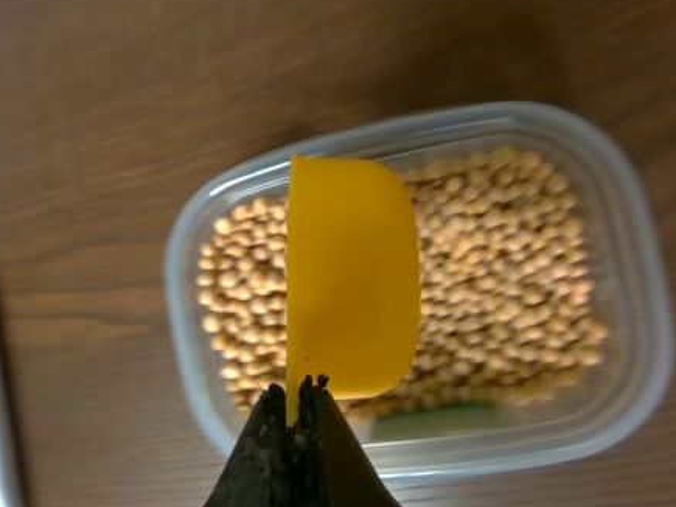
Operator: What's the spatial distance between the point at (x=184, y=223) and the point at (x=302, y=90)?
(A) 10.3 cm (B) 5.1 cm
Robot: (A)
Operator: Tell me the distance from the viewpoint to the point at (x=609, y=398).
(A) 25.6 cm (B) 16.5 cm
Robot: (B)
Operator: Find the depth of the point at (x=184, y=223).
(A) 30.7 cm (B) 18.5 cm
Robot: (B)
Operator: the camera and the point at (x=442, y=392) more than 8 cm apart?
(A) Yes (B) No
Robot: (A)
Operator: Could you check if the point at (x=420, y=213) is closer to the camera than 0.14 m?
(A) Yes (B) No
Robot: (B)
